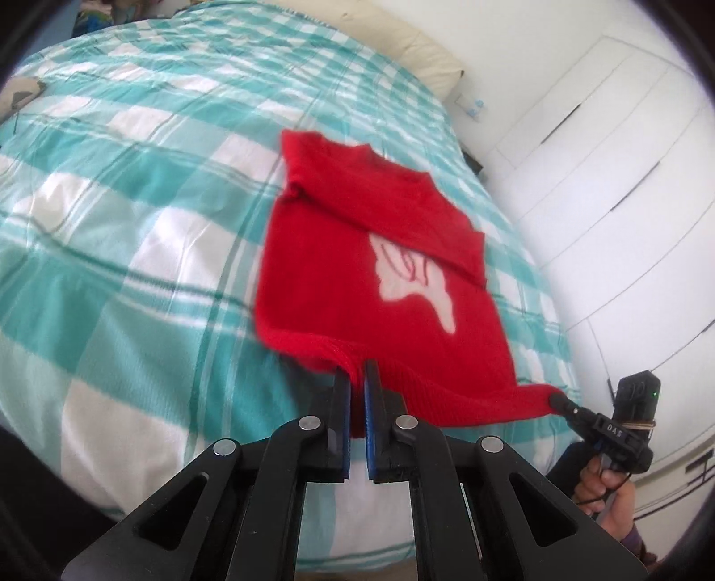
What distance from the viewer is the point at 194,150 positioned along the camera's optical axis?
0.803ft

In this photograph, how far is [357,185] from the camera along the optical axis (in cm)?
34.4

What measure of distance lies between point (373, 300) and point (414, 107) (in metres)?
1.35

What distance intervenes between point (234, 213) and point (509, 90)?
7.250ft

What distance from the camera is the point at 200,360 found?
147mm

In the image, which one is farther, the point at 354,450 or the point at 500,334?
the point at 500,334

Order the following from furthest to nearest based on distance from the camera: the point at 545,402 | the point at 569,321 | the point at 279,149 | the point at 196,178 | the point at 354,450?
1. the point at 569,321
2. the point at 279,149
3. the point at 196,178
4. the point at 545,402
5. the point at 354,450

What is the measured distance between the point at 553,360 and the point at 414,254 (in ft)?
1.29

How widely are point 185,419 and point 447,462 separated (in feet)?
0.43

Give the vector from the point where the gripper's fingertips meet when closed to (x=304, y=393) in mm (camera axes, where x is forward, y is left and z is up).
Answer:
(39, 32, -28)

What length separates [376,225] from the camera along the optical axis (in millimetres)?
325

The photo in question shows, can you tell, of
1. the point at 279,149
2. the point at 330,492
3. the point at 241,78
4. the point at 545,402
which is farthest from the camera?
the point at 241,78

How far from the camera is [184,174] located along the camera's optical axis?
22.1cm

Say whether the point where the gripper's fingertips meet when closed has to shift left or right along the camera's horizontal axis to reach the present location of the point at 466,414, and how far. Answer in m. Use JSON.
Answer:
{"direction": "right", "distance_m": 0.075}

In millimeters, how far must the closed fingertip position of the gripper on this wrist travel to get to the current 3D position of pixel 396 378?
32

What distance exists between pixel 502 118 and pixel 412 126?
1307mm

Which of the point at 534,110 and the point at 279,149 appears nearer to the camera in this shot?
the point at 279,149

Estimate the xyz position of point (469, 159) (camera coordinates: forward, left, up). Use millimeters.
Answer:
(1542, -758, 901)

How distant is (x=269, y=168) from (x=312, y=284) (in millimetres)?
178

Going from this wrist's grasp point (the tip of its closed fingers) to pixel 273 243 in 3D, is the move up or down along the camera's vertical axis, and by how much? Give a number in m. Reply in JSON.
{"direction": "up", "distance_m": 0.082}

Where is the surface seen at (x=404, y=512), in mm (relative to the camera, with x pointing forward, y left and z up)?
(154, -37, -157)

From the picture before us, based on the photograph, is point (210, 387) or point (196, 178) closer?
point (210, 387)

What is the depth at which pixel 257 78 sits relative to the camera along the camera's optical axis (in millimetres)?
443

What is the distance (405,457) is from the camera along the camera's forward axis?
0.217 feet

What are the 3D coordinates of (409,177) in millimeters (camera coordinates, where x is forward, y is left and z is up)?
(479, -105, 225)

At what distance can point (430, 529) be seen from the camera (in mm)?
39

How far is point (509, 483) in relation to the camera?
0.05m
